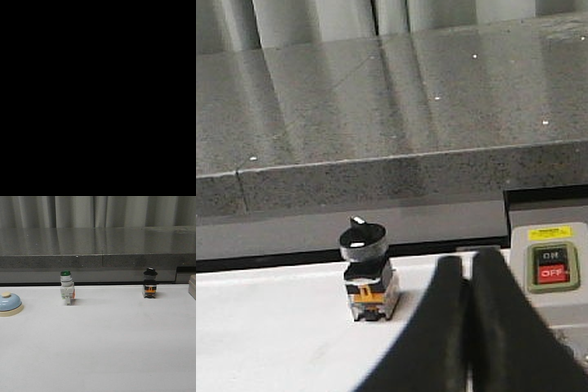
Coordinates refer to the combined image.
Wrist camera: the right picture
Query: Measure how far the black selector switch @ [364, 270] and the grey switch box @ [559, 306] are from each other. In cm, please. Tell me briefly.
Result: Somewhere around 15.0 centimetres.
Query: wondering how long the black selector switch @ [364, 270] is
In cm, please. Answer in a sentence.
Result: I'd guess 7.4 centimetres.
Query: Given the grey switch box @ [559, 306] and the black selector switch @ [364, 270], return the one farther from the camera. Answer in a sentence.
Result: The black selector switch is the farther one.
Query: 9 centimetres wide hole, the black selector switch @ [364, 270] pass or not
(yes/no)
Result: Yes
